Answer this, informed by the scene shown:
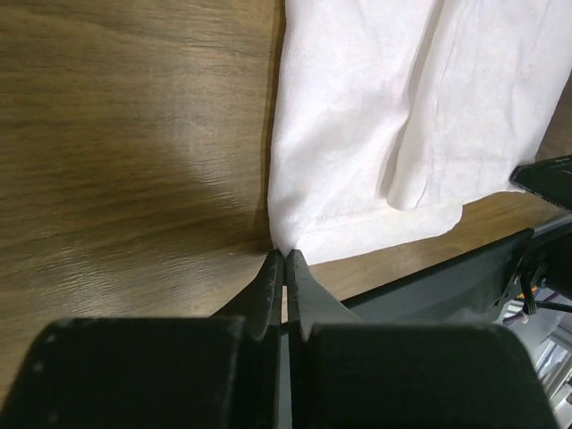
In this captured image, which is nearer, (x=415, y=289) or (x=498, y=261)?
(x=415, y=289)

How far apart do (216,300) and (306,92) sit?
9.2cm

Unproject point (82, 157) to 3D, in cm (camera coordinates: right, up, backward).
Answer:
(-5.7, 1.5, -9.6)

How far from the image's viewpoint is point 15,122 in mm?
85

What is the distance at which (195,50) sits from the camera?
10.0 cm

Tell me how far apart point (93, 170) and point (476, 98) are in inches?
7.13

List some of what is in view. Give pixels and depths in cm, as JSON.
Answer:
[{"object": "white t-shirt", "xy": [384, 116], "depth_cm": 15.0}]

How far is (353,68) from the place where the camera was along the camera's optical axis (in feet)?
0.432

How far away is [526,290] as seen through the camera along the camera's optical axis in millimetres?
360

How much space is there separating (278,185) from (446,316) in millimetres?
243

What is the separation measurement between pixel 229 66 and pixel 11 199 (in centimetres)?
7.1

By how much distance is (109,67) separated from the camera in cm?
9.1

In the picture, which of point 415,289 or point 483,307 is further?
point 483,307

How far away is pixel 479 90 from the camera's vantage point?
0.588 feet

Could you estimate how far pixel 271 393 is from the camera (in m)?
0.060

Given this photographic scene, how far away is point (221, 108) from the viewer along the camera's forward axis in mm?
111

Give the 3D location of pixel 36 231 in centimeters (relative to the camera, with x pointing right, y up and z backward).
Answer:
(-7.2, -0.6, -9.8)

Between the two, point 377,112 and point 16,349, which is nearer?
point 16,349
